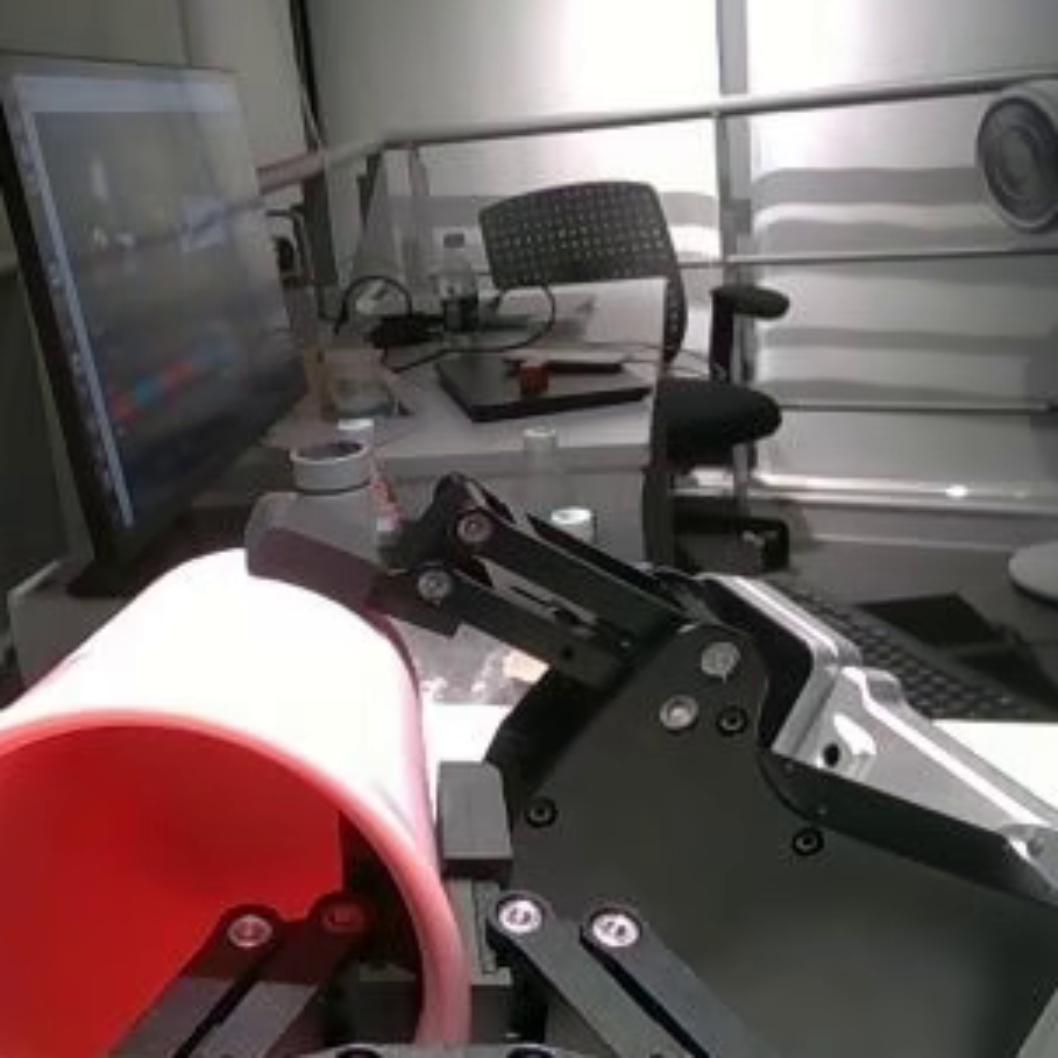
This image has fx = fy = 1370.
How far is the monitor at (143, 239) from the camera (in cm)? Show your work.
Real span ≈ 36.1 cm
Edges: (99, 60), (204, 487)
Span in pixels = √((204 - 99)² + (487 - 60)²) = 440 px
Depth = focal length × real span / span in pixels = 1370 × 36.1 / 440 = 112.4 cm
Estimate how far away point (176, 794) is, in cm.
20.6
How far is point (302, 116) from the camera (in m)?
3.160
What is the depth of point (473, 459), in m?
1.441
